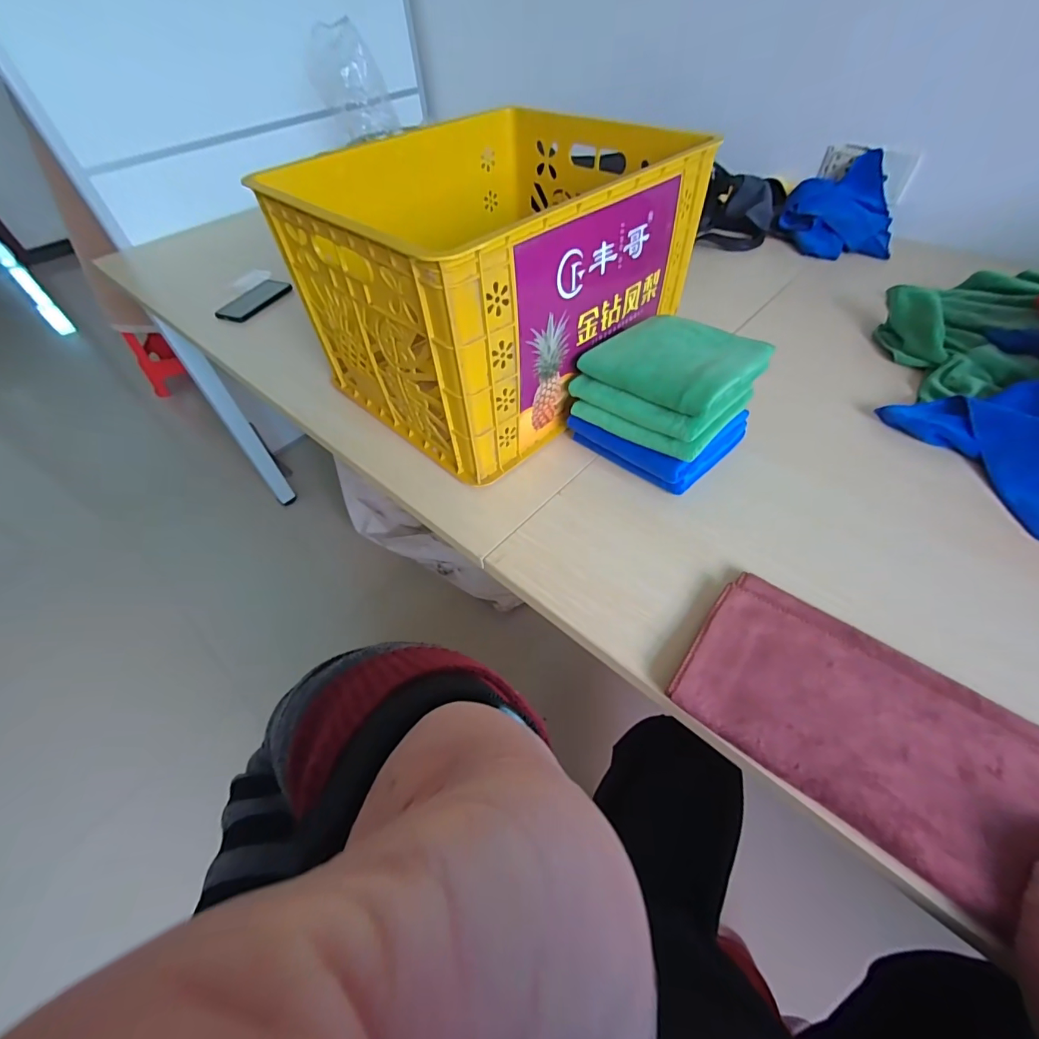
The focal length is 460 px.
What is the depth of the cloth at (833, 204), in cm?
99.4
